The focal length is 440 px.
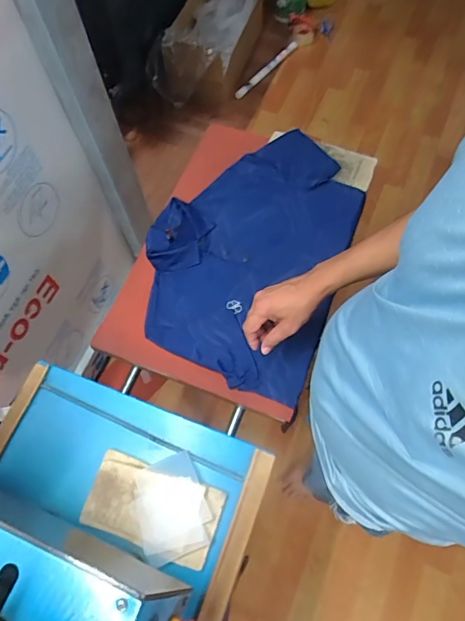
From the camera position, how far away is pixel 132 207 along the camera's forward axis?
1331 millimetres

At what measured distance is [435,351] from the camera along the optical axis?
31.4 centimetres

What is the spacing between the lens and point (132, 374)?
2.832 feet

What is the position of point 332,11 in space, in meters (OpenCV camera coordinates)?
(0.455, -1.366, 2.029)

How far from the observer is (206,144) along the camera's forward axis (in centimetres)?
102.2

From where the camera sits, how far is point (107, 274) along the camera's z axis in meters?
1.40

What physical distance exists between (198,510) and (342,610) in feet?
3.24

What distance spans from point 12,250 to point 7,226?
61 mm

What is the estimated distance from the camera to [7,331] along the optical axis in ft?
3.51

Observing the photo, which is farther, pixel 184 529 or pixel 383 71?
pixel 383 71

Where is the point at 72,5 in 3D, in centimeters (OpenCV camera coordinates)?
(-30.0, -57.0, 83.1)

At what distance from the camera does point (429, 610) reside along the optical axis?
1.30 meters

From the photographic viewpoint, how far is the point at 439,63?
196.2cm

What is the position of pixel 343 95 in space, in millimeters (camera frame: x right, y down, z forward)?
(492, -952, 1971)

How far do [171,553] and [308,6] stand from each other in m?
2.36

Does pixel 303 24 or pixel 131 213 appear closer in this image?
pixel 131 213

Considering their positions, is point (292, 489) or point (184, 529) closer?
point (184, 529)

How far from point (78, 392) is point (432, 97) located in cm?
195.4

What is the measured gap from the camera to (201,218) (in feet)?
3.01

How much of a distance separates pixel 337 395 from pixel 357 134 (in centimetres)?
169.5

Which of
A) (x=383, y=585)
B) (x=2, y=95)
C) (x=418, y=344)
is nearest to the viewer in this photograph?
(x=418, y=344)

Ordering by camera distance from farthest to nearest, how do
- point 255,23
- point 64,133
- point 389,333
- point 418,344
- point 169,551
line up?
point 255,23, point 64,133, point 169,551, point 389,333, point 418,344

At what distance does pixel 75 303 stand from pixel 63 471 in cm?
75.5
